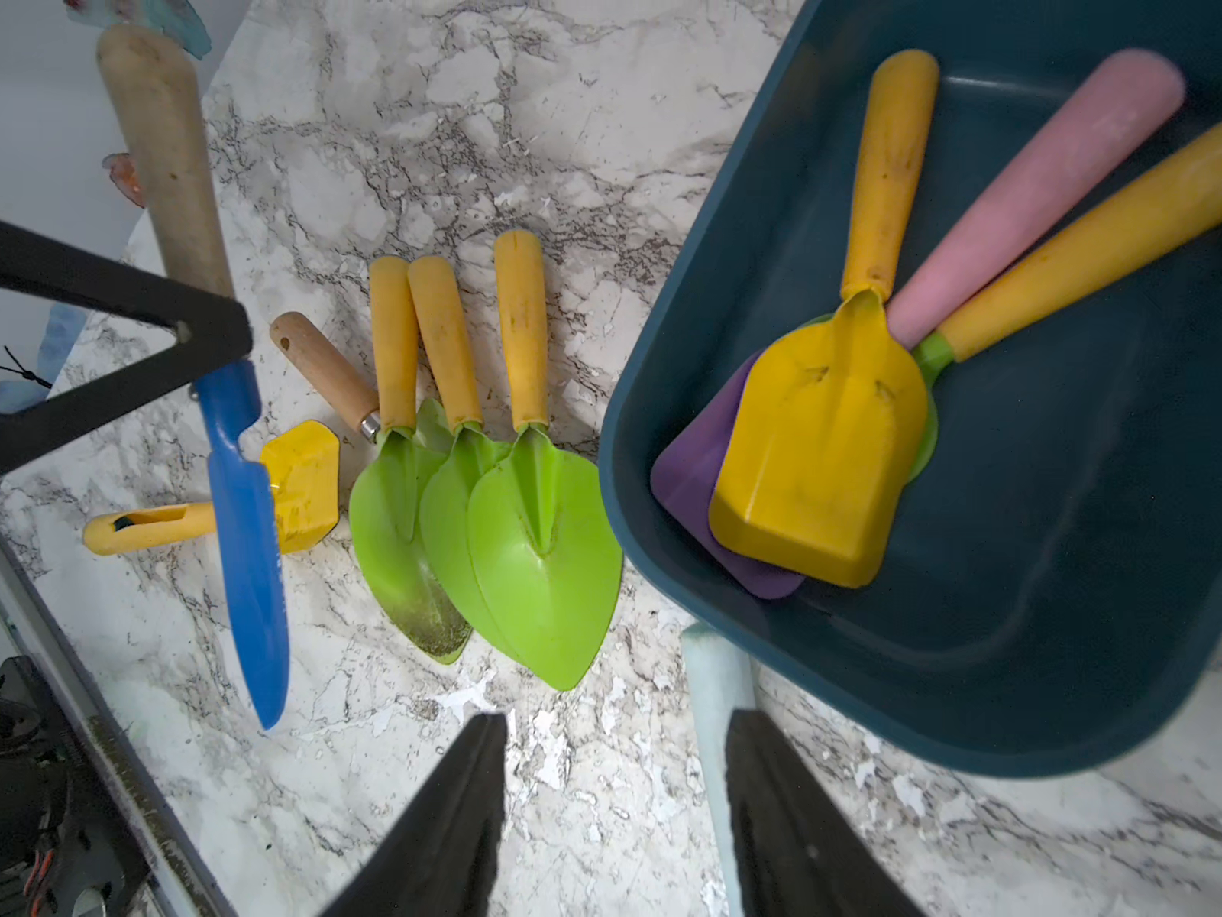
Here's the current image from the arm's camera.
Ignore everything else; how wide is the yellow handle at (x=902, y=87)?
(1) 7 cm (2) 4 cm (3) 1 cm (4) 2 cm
4

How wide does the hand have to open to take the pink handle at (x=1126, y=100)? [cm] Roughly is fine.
2 cm

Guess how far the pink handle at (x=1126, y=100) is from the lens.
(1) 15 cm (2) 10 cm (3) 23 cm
1

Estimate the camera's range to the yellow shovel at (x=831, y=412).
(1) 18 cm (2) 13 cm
1

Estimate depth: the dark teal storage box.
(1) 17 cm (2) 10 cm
1

